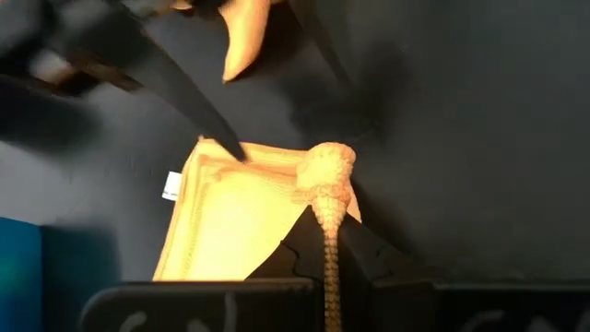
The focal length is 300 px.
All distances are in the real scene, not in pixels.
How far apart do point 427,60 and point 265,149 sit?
11.7 cm

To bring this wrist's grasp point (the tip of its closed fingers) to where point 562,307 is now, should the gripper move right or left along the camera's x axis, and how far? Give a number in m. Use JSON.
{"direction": "right", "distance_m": 0.022}

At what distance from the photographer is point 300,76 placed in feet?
0.710

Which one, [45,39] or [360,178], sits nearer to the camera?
[45,39]

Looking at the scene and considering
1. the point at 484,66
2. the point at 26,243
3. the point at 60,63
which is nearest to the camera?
the point at 60,63

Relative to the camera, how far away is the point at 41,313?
10.35 inches

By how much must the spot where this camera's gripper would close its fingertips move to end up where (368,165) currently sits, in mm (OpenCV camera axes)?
(32, -21, 68)

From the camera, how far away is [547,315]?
37mm

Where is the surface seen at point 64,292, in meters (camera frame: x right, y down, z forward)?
(-0.205, 0.109, 0.260)

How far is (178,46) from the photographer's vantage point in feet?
0.935

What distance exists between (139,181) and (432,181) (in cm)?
23.2

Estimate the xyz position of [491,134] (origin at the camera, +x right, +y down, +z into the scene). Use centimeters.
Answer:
(10.1, -1.8, 15.4)

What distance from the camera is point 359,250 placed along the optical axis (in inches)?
2.79

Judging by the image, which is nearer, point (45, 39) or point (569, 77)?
point (45, 39)

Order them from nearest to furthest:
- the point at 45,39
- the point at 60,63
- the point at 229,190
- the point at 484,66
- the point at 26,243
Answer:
1. the point at 45,39
2. the point at 60,63
3. the point at 484,66
4. the point at 229,190
5. the point at 26,243

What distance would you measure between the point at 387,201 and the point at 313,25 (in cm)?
9.9

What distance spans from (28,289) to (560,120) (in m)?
0.400

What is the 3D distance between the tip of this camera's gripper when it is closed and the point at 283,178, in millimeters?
85

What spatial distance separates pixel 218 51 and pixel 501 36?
20.9 cm

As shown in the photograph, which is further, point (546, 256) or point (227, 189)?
point (227, 189)

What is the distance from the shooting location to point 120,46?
0.381ft

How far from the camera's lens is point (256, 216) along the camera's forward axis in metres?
0.191

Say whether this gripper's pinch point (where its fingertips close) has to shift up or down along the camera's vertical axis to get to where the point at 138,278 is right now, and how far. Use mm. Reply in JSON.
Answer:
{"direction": "down", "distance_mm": 66}

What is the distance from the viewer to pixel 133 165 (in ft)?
0.879

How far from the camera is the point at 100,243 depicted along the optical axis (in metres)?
0.258

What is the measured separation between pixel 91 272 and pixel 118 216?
2.05 inches

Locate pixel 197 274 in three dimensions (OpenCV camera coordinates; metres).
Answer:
(-0.065, 0.069, 0.194)
